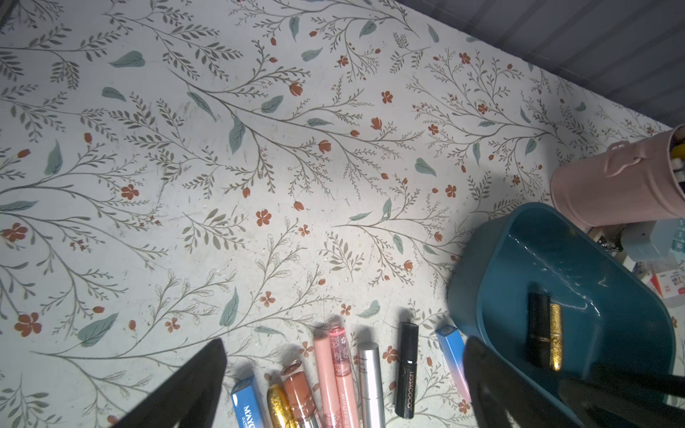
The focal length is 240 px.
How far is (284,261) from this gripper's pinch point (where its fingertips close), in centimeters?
17.3

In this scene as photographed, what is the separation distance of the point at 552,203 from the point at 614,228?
0.286 feet

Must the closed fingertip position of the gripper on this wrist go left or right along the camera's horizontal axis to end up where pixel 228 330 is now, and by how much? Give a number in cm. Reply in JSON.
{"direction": "left", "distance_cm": 11.1}

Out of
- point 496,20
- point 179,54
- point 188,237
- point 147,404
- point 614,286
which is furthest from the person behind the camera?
point 496,20

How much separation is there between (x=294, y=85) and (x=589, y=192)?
1.283 ft

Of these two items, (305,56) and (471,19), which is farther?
(471,19)

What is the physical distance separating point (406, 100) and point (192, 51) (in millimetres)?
261

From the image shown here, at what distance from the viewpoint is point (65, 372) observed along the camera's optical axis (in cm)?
20.4

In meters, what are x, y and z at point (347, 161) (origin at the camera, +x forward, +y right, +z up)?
(0.290, 0.007, 0.058)

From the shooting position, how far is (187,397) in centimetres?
7.3

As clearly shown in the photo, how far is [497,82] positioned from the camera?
1.184ft

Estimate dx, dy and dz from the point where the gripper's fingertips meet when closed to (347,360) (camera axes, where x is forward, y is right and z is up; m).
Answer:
(0.146, 0.005, -0.087)

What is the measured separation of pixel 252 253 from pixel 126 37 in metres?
0.255

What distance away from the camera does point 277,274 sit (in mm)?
253

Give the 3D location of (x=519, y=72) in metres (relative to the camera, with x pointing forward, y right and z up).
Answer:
(0.373, 0.275, 0.205)

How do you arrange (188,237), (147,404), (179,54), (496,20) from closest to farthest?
(147,404)
(188,237)
(179,54)
(496,20)

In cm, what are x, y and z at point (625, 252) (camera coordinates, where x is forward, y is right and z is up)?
(30.9, 36.5, -4.7)

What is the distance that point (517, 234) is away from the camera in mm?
315

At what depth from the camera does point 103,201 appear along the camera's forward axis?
0.229 metres

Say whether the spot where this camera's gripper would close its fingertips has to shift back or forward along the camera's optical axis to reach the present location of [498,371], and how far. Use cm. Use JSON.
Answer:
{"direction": "back", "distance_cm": 2.1}

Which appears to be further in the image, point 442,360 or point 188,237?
point 442,360

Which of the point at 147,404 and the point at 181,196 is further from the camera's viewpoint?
the point at 181,196

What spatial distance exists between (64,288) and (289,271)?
0.195 m

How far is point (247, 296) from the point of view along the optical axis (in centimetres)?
24.4

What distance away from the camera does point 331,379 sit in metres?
0.235

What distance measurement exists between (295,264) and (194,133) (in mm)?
169

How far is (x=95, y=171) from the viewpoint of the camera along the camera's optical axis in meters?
0.232
